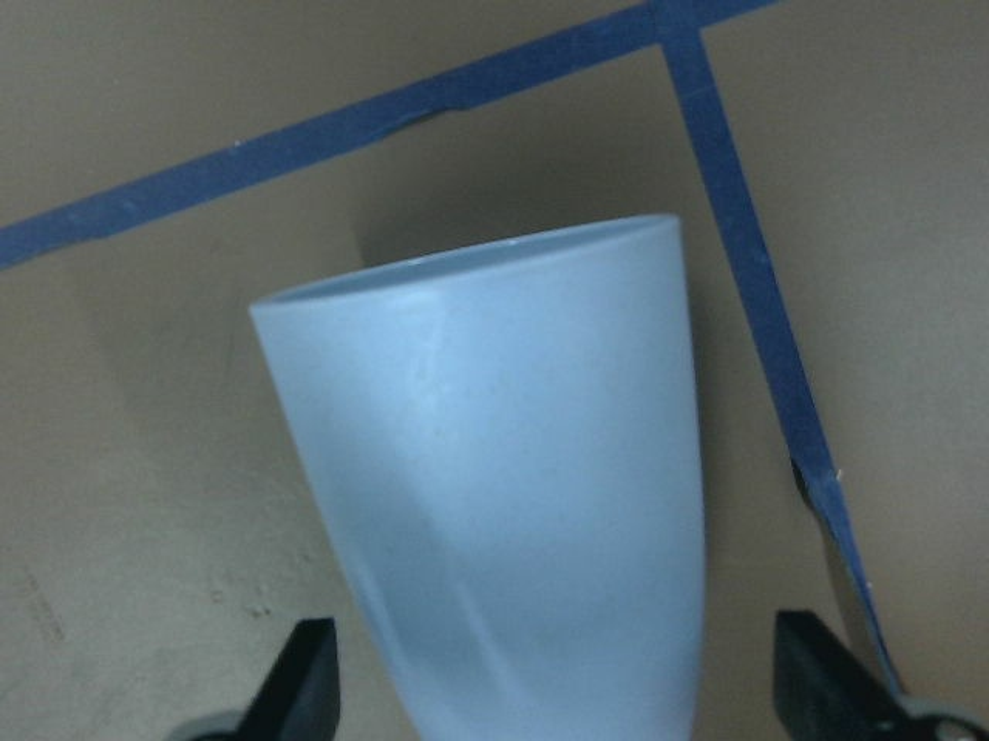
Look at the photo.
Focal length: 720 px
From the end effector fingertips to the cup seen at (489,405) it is 7.6 cm.
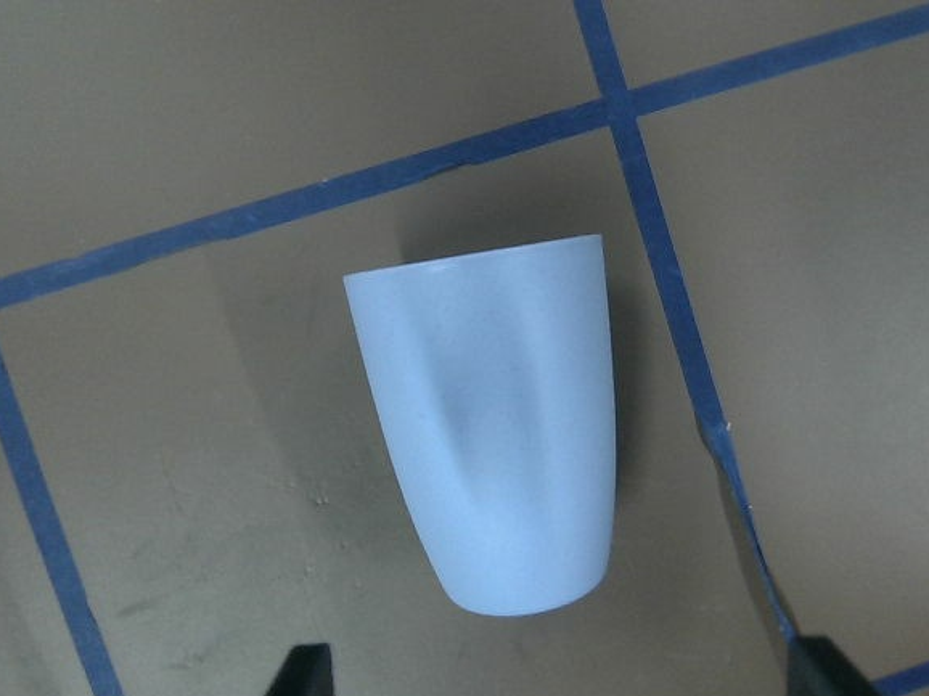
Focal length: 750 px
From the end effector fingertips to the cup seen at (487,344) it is 8.0 cm.
